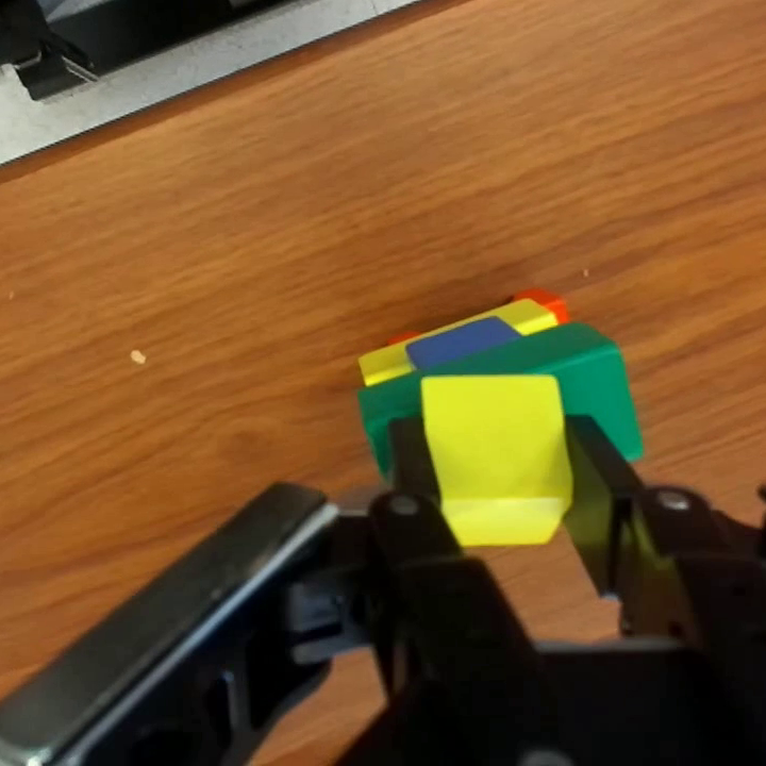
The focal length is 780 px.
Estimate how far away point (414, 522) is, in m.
0.121
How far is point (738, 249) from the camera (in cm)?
28.7
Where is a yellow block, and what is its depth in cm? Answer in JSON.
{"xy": [490, 413], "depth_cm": 16.2}
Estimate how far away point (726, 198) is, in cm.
28.2
